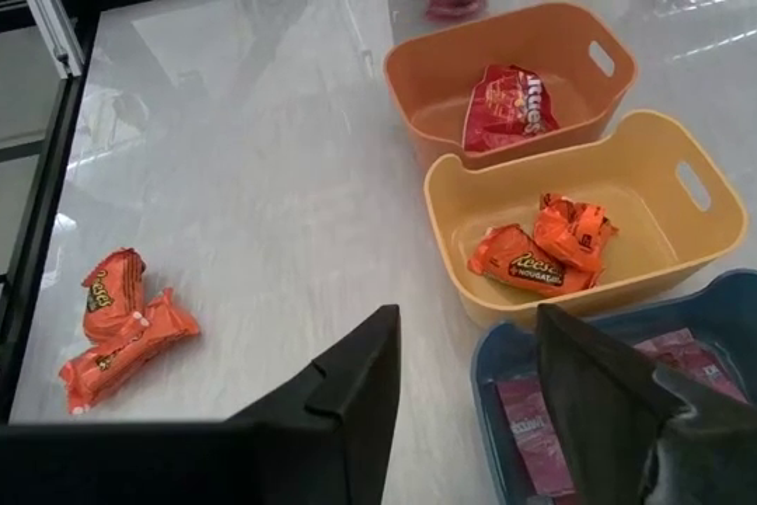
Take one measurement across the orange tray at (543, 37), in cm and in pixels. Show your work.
Real size ≈ 16.4 cm
Edges: (401, 114), (631, 57)
Size in the image = sqrt((631 - 401)^2 + (114 - 57)^2) = 237 px
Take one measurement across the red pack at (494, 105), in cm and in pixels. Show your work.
Real size ≈ 5.9 cm
Edges: (467, 114), (546, 91)
Size in the image = sqrt((546 - 467)^2 + (114 - 91)^2) = 82 px
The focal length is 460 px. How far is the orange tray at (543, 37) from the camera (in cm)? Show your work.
Depth = focal length * real size / size in the image = 460 * 16.4 / 237 = 31.8 cm
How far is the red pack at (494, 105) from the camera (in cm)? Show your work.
Depth = focal length * real size / size in the image = 460 * 5.9 / 82 = 33.1 cm
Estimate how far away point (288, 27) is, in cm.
44.5
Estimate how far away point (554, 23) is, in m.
0.336
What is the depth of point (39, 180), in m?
0.361
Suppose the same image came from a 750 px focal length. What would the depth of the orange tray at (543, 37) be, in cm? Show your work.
Depth = focal length * real size / size in the image = 750 * 16.4 / 237 = 51.9 cm
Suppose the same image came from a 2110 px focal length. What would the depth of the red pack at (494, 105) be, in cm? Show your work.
Depth = focal length * real size / size in the image = 2110 * 5.9 / 82 = 151.8 cm
